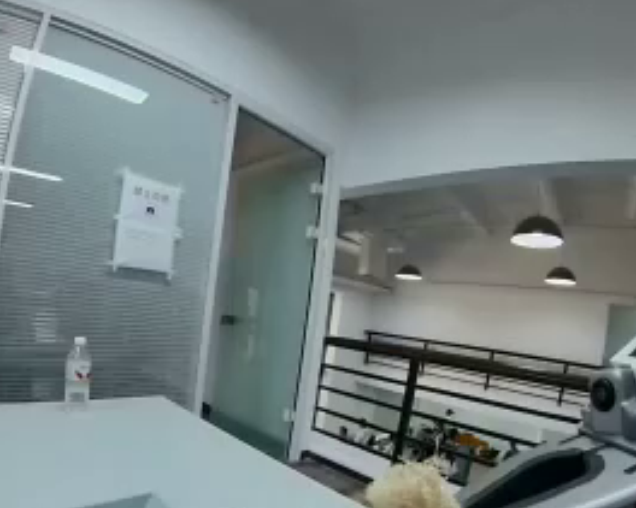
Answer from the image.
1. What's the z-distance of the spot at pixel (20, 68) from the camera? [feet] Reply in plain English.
Its depth is about 3.5 feet.
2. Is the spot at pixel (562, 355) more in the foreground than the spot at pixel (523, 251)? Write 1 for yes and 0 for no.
1
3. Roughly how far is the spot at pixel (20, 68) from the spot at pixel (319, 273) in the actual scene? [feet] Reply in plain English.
The distance is about 6.1 feet.
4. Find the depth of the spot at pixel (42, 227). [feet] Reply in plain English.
I'd estimate 3.7 feet.
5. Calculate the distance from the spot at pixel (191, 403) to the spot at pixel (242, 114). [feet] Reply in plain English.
About 5.0 feet, straight-line.
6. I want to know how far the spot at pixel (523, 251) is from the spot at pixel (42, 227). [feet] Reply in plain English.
Approximately 10.8 feet.
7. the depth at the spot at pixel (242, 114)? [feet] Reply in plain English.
Around 6.3 feet.
